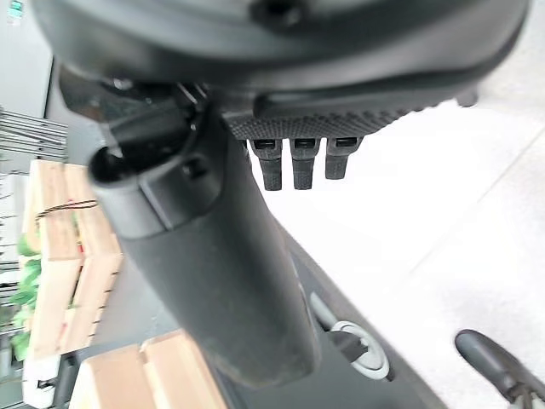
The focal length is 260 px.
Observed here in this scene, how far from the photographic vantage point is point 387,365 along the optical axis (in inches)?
21.94

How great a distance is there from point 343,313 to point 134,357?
46.5 cm

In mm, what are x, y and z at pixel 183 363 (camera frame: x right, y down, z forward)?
(-127, 221, 372)

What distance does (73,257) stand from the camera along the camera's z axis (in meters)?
0.561

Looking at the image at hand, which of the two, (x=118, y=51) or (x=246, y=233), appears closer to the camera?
(x=118, y=51)

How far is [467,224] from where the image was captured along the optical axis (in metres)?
0.507

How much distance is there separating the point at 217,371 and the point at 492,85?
70.2 cm

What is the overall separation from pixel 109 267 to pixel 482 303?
0.778m

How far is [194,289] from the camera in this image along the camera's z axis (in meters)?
0.068

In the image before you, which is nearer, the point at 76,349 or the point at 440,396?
the point at 440,396

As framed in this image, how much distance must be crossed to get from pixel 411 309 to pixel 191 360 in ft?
1.491

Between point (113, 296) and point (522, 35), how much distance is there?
0.990m

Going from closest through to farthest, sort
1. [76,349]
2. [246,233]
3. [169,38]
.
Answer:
[169,38], [246,233], [76,349]

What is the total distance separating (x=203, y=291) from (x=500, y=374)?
2.113ft

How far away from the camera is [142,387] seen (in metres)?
0.327

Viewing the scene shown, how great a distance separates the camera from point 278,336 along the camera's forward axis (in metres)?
0.082

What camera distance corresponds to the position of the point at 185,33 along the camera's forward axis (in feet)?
0.142

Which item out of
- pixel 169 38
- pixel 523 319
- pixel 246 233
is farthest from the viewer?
pixel 523 319

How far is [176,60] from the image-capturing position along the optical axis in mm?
48

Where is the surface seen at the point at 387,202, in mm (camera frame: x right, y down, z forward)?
(269, -20, 591)

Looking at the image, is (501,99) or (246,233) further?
(501,99)

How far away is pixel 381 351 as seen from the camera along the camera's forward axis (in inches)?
22.83

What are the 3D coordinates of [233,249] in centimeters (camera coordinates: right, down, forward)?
(-1.0, 1.0, 6.7)
